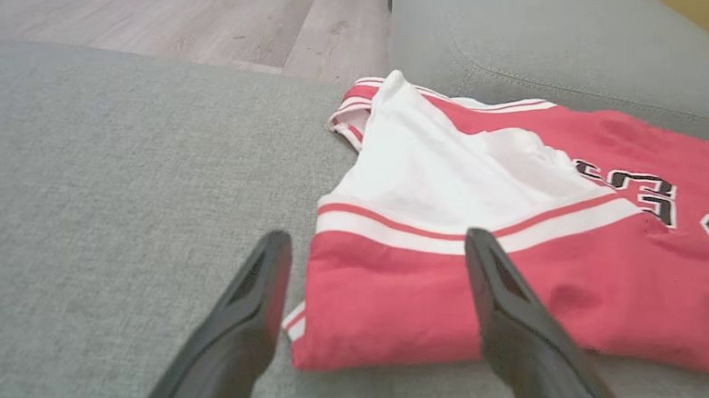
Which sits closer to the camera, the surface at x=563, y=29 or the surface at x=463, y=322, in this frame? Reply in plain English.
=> Between the surface at x=563, y=29 and the surface at x=463, y=322, the one that comes first in depth is the surface at x=463, y=322.
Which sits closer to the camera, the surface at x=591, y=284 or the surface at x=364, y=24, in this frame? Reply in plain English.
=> Between the surface at x=591, y=284 and the surface at x=364, y=24, the one that comes first in depth is the surface at x=591, y=284.
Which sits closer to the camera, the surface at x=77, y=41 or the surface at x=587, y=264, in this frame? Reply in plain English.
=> Between the surface at x=77, y=41 and the surface at x=587, y=264, the one that comes first in depth is the surface at x=587, y=264.
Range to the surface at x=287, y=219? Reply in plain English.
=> Along the camera's viewing axis, the surface at x=287, y=219 is 0.194 m out.
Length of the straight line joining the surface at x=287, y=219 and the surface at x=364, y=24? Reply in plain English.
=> The distance of the surface at x=287, y=219 from the surface at x=364, y=24 is about 1.450 m.
